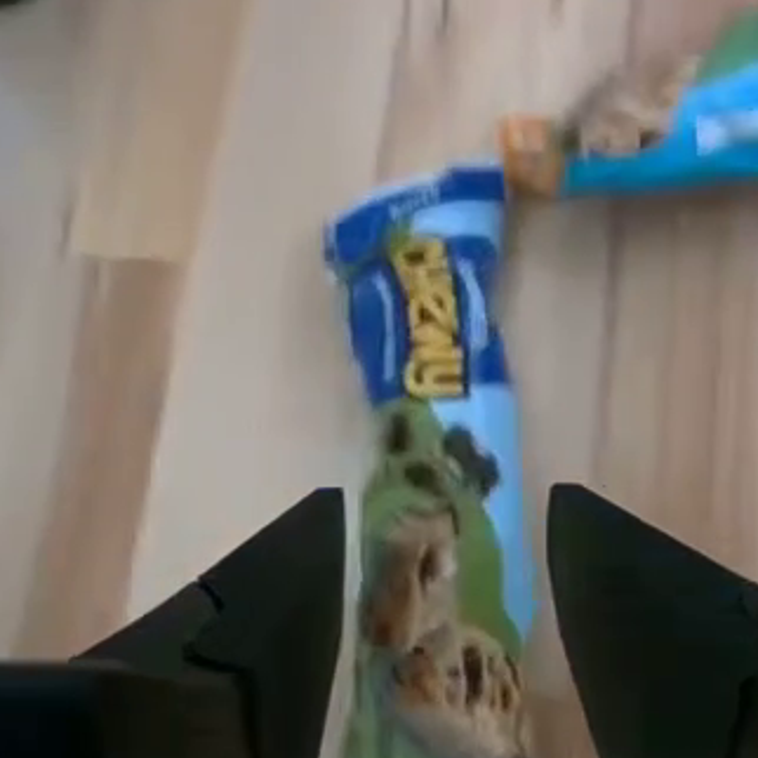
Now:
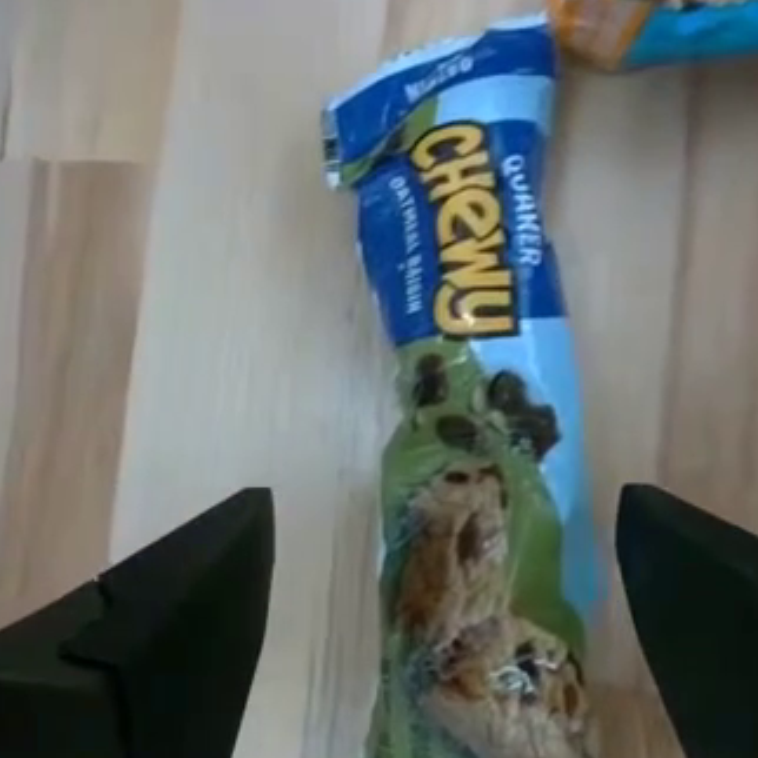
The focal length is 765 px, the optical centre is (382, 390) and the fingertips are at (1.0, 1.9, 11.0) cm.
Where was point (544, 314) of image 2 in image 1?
[490, 381]
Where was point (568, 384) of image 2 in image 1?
[509, 438]
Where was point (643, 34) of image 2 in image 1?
[569, 173]
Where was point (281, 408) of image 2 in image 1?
[282, 459]
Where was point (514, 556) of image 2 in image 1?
[462, 574]
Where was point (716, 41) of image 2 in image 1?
[623, 181]
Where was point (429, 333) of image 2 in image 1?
[399, 395]
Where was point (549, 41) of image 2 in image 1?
[500, 175]
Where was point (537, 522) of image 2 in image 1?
[482, 547]
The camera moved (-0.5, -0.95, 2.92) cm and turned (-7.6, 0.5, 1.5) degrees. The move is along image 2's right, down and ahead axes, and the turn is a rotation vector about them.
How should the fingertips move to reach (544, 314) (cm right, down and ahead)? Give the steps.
Match in image 1: (490, 381)
Lens distortion: small
Without the rotation = (490, 381) rotated by (7.6, -0.5, -1.5) degrees = (483, 276)
Parallax in x = 483 - 544 = -61 px
Pixels from centre = 483 - 382 = 101 px
Depth = (focal length * move right - pixels from centre * move ahead) / parallax = (765 * (-0.5) - 101 * 2.92) / (-61) = (-382.5 - 294.92) / (-61) = -677.42 / (-61) = 11.1 cm
Right of the camera = (x - centre x) * depth / focal length = (544 - 382) * 11.1 / 765 = 2.4 cm
Down from the camera = (y - centre y) * depth / focal length = (314 - 390) * 11.1 / 765 = -1.1 cm
From the fingertips = (right, down, depth) - fingertips = (2.4, -1.1, 11.1) - (1.0, 1.9, 11.0) = (1.4, -3.0, 0.1) cm
Between the fingers? no
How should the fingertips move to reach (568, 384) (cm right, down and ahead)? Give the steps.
Match in image 1: (509, 438)
Lens distortion: small
Without the rotation = (509, 438) rotated by (7.6, -0.5, -1.5) degrees = (502, 333)
Parallax in x = 502 - 568 = -66 px
Pixels from centre = 502 - 382 = 120 px
Depth = (focal length * move right - pixels from centre * move ahead) / parallax = (765 * (-0.5) - 120 * 2.92) / (-66) = (-382.5 - 350.4) / (-66) = -732.9 / (-66) = 11.1 cm
Right of the camera = (x - centre x) * depth / focal length = (568 - 382) * 11.1 / 765 = 2.7 cm
Down from the camera = (y - centre y) * depth / focal length = (384 - 390) * 11.1 / 765 = -0.1 cm
From the fingertips = (right, down, depth) - fingertips = (2.7, -0.1, 11.1) - (1.0, 1.9, 11.0) = (1.7, -2.0, 0.1) cm
Between the fingers? no
